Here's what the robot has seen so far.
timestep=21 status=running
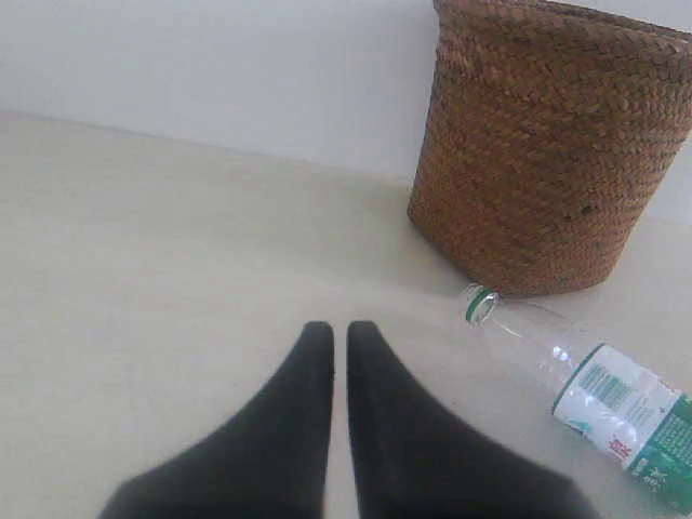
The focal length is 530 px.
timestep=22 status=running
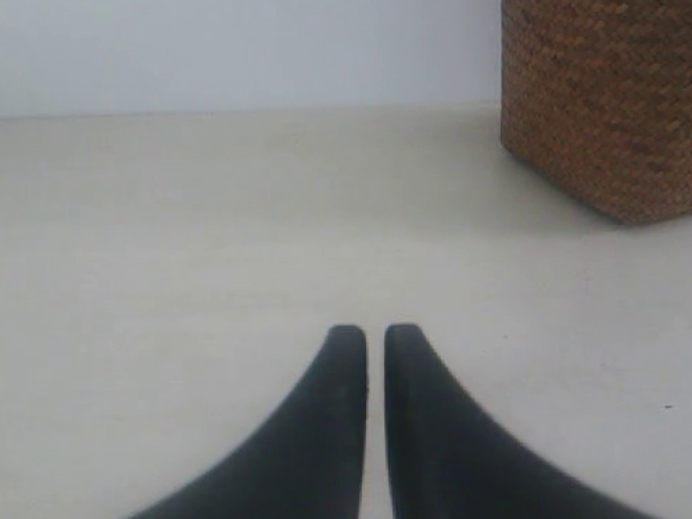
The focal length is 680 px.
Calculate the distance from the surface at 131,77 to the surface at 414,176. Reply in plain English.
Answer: Estimated: 308 millimetres.
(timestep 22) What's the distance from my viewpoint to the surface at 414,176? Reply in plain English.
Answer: The surface at 414,176 sits about 559 millimetres away.
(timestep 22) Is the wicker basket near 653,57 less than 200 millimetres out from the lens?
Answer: no
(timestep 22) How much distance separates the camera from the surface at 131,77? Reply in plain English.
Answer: Estimated at 669 millimetres.
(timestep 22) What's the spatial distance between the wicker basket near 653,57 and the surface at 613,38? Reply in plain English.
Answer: Around 27 millimetres, point to point.
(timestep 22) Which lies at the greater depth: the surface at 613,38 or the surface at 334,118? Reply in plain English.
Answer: The surface at 334,118.
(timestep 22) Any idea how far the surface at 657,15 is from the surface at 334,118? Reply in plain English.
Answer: approx 338 millimetres
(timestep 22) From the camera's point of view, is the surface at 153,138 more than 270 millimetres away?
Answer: yes
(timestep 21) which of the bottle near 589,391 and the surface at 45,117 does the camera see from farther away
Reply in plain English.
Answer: It's the surface at 45,117.
